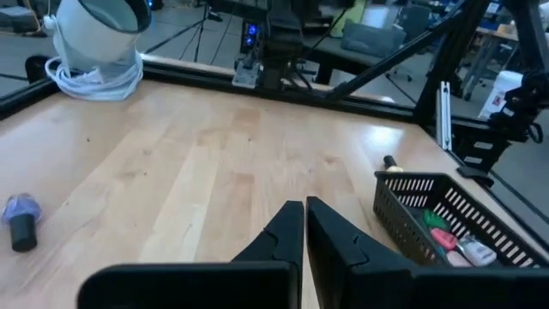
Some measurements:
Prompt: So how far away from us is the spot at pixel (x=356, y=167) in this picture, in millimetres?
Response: 439 millimetres.

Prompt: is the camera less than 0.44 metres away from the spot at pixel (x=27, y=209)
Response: Yes

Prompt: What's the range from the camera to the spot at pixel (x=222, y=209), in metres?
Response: Somewhere near 0.310 metres.

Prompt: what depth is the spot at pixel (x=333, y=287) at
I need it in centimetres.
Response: 7.0 centimetres.

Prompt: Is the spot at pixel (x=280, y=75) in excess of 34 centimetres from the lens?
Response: Yes

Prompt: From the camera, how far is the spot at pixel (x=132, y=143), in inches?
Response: 15.2 inches.

